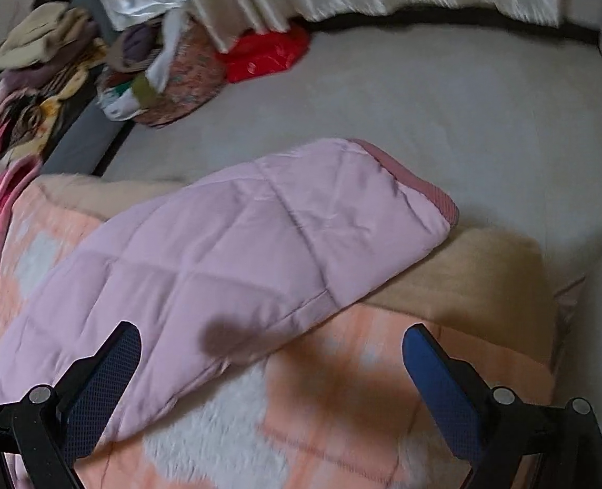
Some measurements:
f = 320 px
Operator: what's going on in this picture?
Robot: a padded pink sleeve lies across an orange and white patterned cloth between two dark gripper fingers, with piles of fabric on the floor behind.
Operator: How far would I have to move to get from the sleeve at x=253, y=240 to the spot at pixel x=290, y=333 in a straight line, in centimetres? Digits only.
Robot: 4.6
Operator: Estimate depth: the spot at pixel x=121, y=78. (in centimetres) Digits only.
Robot: 103.6
Operator: So how far is the spot at pixel x=133, y=393 from the spot at pixel x=121, y=78, in centimetres? Digits only.
Robot: 133.4
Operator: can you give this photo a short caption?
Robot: a gripper hovers over soft laundry in a dim room.
Operator: the sleeve at x=253, y=240 further than 30 cm from cam
(yes/no)
Robot: No
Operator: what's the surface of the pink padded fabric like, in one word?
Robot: quilted
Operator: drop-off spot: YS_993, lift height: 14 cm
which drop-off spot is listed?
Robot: the drop-off spot is YS_993.
